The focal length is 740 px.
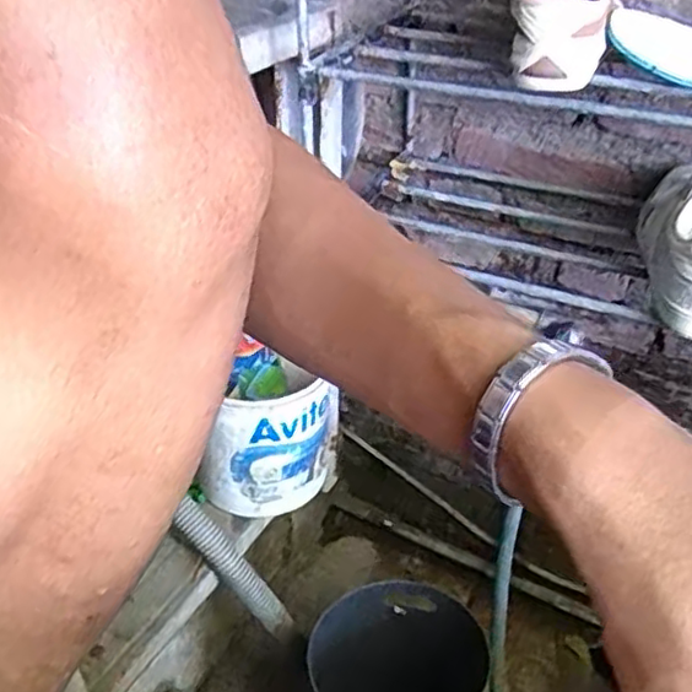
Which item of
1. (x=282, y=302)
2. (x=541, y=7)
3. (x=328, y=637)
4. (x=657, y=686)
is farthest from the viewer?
(x=328, y=637)

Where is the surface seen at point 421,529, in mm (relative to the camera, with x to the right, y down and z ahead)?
(128, 311, 1263)

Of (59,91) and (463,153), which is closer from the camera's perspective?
(59,91)

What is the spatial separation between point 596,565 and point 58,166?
15.2 cm

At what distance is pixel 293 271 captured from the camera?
0.275 meters

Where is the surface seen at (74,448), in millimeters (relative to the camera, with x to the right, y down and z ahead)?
(-75, 28, 207)

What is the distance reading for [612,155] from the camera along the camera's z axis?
832 millimetres

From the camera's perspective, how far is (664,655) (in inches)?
6.59

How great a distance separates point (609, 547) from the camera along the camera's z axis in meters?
0.179

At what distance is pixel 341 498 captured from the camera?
132.2 cm

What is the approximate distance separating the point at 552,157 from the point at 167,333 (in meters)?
0.771

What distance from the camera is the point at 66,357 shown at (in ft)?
0.597

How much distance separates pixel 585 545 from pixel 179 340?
0.115 meters

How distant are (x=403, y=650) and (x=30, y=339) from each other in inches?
34.02

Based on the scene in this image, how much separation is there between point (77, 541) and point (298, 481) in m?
0.708

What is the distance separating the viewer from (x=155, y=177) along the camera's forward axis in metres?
0.157

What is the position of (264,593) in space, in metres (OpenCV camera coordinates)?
(-0.097, 0.296, 0.895)

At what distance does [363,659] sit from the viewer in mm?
929

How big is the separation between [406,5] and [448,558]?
33.91 inches

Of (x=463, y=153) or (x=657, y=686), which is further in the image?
(x=463, y=153)

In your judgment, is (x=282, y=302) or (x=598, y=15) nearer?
(x=282, y=302)

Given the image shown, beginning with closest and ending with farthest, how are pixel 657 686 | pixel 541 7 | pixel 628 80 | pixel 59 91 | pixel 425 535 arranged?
pixel 59 91 < pixel 657 686 < pixel 541 7 < pixel 628 80 < pixel 425 535

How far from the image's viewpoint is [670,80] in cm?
60.3
